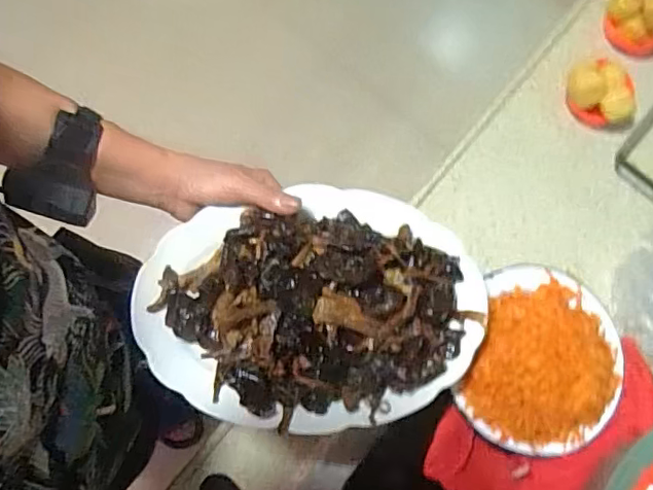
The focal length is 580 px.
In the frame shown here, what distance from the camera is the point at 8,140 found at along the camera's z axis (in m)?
0.461

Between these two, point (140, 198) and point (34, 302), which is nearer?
point (34, 302)

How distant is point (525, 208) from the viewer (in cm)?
70.1

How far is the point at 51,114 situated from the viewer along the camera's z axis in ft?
1.564

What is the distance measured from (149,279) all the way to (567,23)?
623 millimetres

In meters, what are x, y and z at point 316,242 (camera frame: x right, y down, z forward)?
(-0.009, -0.002, 0.482)

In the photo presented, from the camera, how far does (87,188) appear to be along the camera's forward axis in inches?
18.97

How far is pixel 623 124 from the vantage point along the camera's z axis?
0.699 m

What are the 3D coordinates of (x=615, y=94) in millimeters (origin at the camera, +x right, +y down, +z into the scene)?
(343, -179, 683)

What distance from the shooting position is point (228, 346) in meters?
0.455

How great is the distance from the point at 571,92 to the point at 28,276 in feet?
2.041

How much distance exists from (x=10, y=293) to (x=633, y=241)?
63.9cm

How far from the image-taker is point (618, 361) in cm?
55.6

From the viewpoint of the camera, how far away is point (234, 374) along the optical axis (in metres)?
0.461

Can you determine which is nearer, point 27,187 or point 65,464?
point 65,464

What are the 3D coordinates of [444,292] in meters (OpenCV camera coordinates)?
(0.100, 0.040, 0.485)

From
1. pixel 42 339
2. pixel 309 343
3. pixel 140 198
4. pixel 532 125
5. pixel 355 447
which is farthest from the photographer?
pixel 532 125

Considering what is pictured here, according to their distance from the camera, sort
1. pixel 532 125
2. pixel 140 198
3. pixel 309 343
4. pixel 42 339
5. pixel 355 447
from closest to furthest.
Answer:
pixel 42 339 < pixel 309 343 < pixel 140 198 < pixel 355 447 < pixel 532 125

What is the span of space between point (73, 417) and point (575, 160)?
618 millimetres

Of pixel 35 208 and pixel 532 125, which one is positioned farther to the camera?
pixel 532 125

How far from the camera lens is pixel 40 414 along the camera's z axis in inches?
14.00

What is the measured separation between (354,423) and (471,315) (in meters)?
0.139

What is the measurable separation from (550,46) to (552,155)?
0.487 feet
